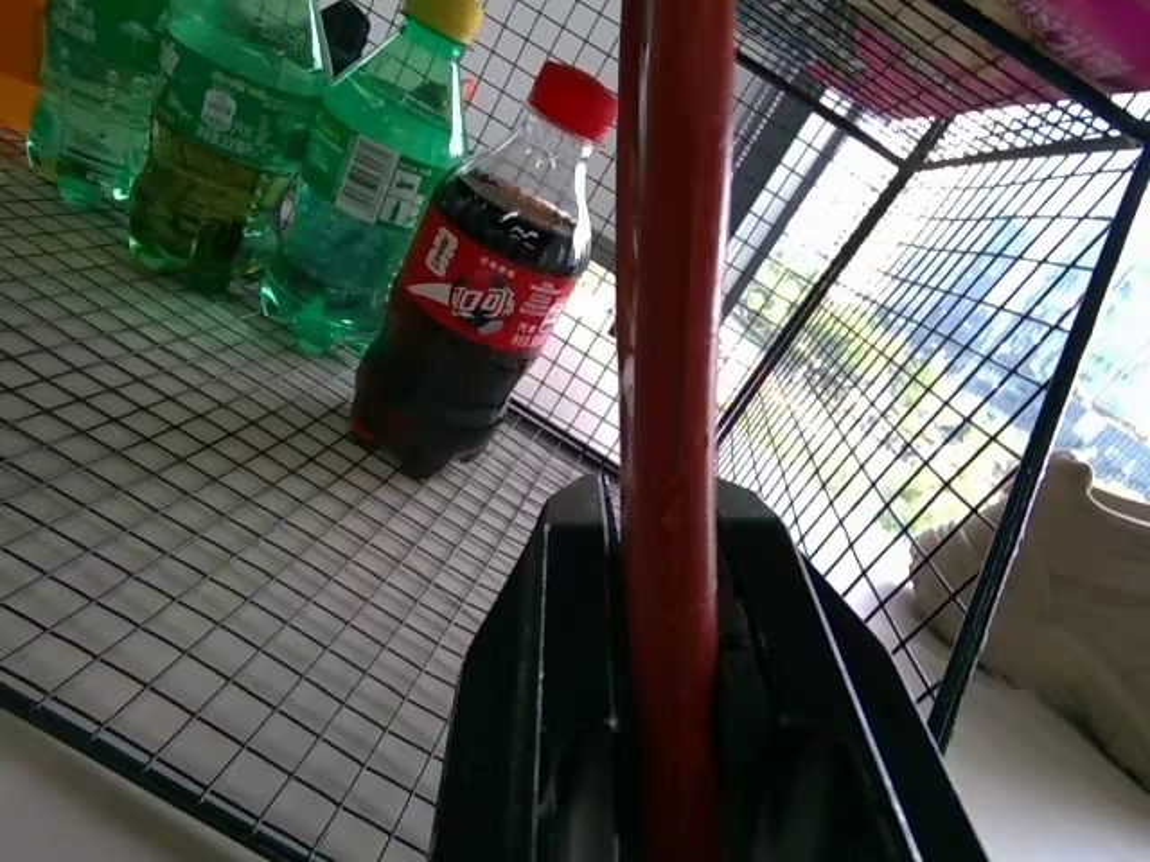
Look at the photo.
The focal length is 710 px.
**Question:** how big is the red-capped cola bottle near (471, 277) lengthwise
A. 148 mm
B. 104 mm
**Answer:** A.

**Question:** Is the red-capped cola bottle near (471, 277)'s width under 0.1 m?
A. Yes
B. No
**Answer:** A.

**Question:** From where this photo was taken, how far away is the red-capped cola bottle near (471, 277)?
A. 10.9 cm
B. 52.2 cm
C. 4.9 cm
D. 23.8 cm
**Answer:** D.

